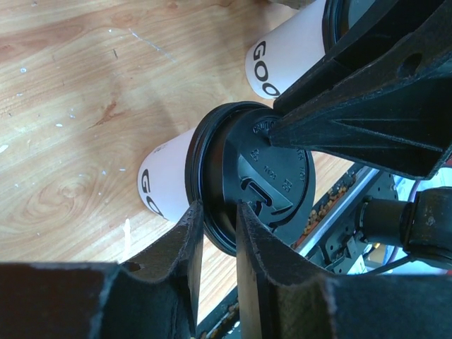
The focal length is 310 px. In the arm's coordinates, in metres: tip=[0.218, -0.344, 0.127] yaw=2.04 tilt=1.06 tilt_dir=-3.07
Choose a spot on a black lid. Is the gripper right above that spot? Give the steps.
Black lid: pixel (258, 173)
Spot straight below the gripper: (172, 202)
Offset right in the picture ≈ 0.022 m
Offset up in the picture ≈ 0.018 m
Picture right, in the arm's axes = (cos(yaw), sin(yaw)) = (cos(2.04), sin(2.04)) = (-0.452, 0.892)
Picture up, in the arm's axes = (-sin(yaw), cos(yaw)) = (-0.892, -0.452)
Move = offset right × picture right + offset up × picture up = 0.022 × (-0.452, 0.892) + 0.018 × (-0.892, -0.452) = (-0.026, 0.011) m
New position = tip + move = (0.218, -0.344) + (-0.026, 0.011) = (0.192, -0.333) m
Length of the move = √((-0.026)² + 0.011²) = 0.028 m
Lined up (within 0.02 m)? 0.028 ≥ 0.02, so no
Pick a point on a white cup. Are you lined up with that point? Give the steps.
White cup: pixel (284, 53)
Spot straight below the gripper: (172, 202)
Offset right in the picture ≈ 0.104 m
Offset up in the picture ≈ 0.126 m
Picture right, in the arm's axes = (cos(yaw), sin(yaw)) = (cos(2.04), sin(2.04)) = (-0.452, 0.892)
Picture up, in the arm's axes = (-sin(yaw), cos(yaw)) = (-0.892, -0.452)
Move = offset right × picture right + offset up × picture up = 0.104 × (-0.452, 0.892) + 0.126 × (-0.892, -0.452) = (-0.159, 0.036) m
New position = tip + move = (0.218, -0.344) + (-0.159, 0.036) = (0.059, -0.308) m
Length of the move = √((-0.159)² + 0.036²) = 0.163 m
Lined up (within 0.02 m)? 0.163 ≥ 0.02, so no
